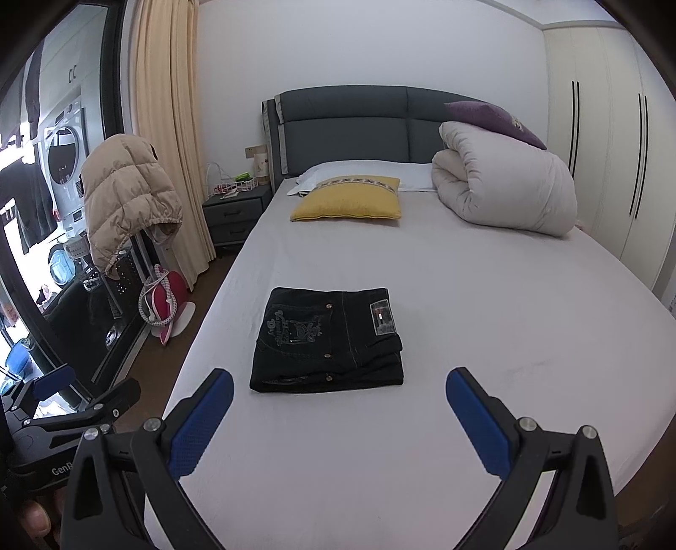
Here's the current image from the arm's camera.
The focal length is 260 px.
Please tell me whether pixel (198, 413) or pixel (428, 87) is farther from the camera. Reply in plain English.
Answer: In terms of distance to the camera, between pixel (198, 413) and pixel (428, 87) the larger belongs to pixel (428, 87).
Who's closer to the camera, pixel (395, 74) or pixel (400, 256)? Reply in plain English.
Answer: Of pixel (395, 74) and pixel (400, 256), the shallower in depth is pixel (400, 256).
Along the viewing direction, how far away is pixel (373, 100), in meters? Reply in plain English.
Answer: Looking through the camera, pixel (373, 100) is about 1.64 m away.
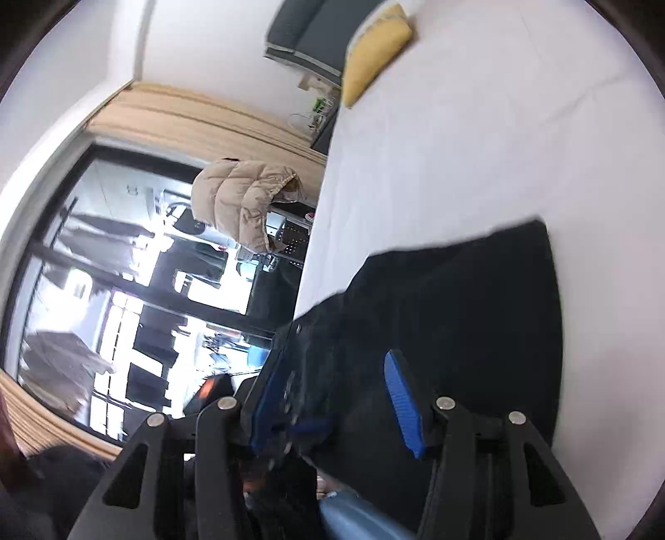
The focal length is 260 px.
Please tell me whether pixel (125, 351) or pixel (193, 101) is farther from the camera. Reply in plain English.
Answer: In terms of distance to the camera, between pixel (125, 351) and pixel (193, 101) the larger belongs to pixel (125, 351).
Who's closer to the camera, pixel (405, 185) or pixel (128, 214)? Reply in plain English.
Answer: Of pixel (405, 185) and pixel (128, 214), the shallower in depth is pixel (405, 185).
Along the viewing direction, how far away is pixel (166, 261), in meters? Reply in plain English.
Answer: Looking through the camera, pixel (166, 261) is about 2.51 m away.
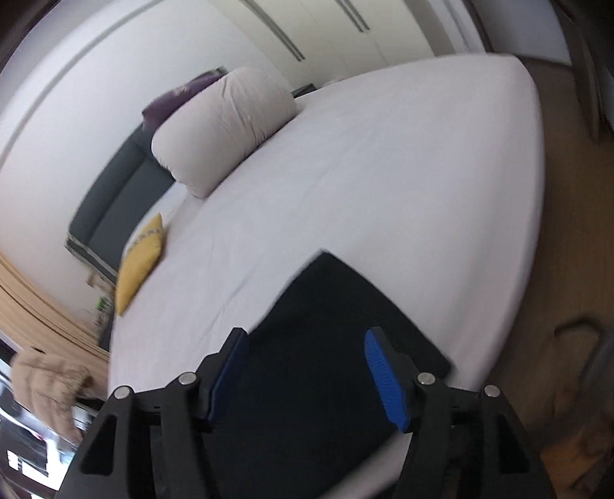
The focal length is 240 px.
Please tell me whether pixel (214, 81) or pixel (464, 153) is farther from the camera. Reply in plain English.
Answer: In terms of distance to the camera, between pixel (214, 81) and pixel (464, 153) the larger belongs to pixel (214, 81).
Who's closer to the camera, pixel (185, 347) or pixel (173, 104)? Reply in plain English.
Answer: Of pixel (185, 347) and pixel (173, 104), the shallower in depth is pixel (185, 347).
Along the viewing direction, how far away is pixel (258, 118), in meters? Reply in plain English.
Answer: Looking through the camera, pixel (258, 118) is about 1.00 m away.
